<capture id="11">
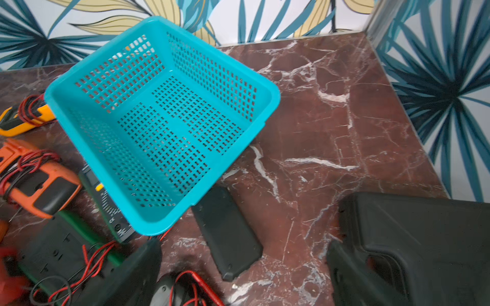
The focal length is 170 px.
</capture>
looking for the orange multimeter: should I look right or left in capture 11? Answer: left
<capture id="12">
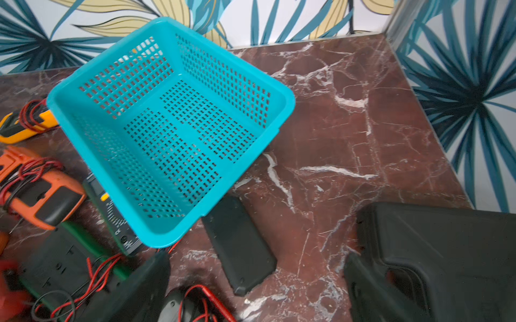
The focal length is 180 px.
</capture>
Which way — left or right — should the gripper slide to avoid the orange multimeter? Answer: right
